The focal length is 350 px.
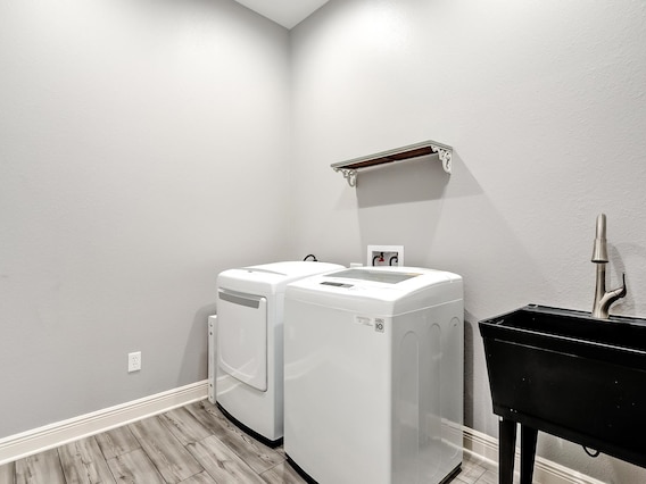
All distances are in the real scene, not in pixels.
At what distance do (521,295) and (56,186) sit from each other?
7.86 feet

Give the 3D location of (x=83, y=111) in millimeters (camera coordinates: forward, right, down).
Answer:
(1926, -1325, -721)

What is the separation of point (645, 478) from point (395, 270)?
1.18 metres

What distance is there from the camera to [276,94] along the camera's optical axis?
2.87 metres

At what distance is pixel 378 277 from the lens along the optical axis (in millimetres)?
1686

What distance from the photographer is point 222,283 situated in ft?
7.02

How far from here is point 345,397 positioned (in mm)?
1407

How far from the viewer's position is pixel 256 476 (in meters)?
1.62

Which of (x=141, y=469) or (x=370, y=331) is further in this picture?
(x=141, y=469)

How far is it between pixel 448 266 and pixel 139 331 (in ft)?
6.07

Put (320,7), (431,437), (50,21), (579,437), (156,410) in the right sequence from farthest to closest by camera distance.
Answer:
(320,7)
(156,410)
(50,21)
(431,437)
(579,437)

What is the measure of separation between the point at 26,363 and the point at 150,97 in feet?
5.35

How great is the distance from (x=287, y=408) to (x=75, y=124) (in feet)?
6.14

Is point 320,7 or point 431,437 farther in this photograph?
point 320,7

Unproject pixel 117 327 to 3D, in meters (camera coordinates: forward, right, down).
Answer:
(2.05, -1.21, 0.50)

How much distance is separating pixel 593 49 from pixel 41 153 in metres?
2.59

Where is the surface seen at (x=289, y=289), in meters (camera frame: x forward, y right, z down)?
(1.67, -0.16, 0.22)

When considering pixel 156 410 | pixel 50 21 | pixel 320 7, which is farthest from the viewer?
pixel 320 7

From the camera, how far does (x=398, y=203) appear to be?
216 cm

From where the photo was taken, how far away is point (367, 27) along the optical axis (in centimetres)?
232

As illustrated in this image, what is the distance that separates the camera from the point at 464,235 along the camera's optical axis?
1.85m

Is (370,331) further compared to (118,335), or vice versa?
(118,335)

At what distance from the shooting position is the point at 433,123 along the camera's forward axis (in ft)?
6.49
